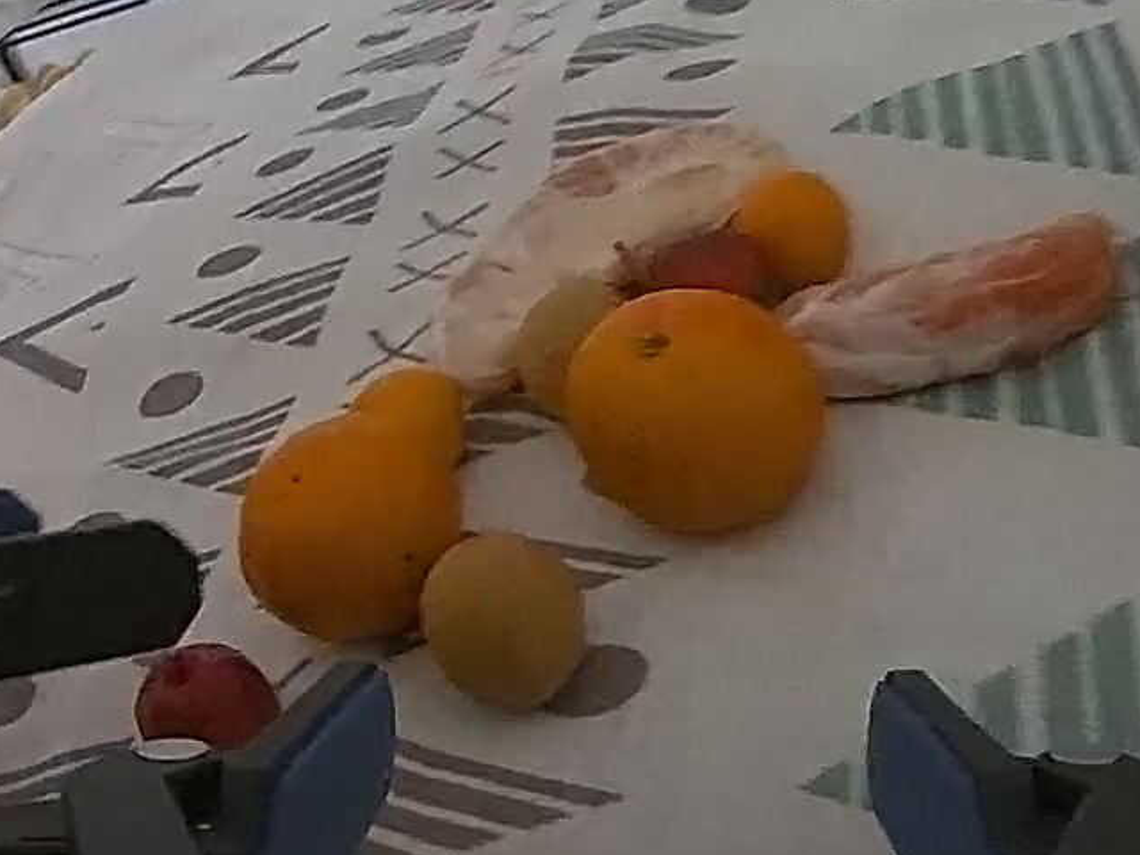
Estimate the orange at (692,398)'s real width, not how big it looks in the image. In centimeters, please. Number only.
Answer: 4.2
Estimate the small brownish-green fruit at (503,615)'s real width, not how big it looks in the image. In centimeters, please. Number only.
Answer: 2.7
How far away does the orange at (692,398) sit from the point where this was shot? In centimeters, please. Number only.
Answer: 20.7
